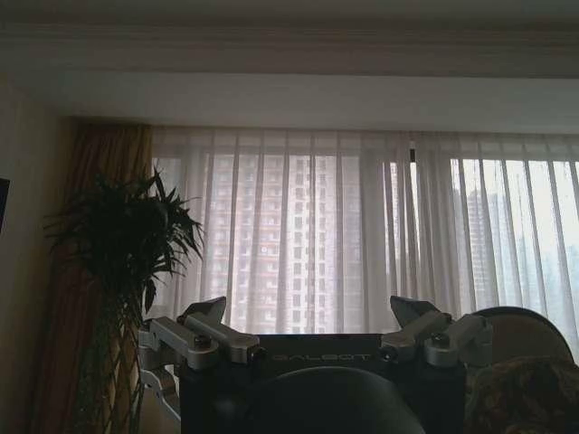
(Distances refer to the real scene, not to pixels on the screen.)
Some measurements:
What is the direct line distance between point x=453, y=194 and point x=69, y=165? About 277 cm
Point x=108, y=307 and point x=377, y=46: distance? About 190 cm
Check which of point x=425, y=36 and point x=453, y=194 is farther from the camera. Point x=453, y=194
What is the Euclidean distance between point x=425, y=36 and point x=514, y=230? About 158 cm
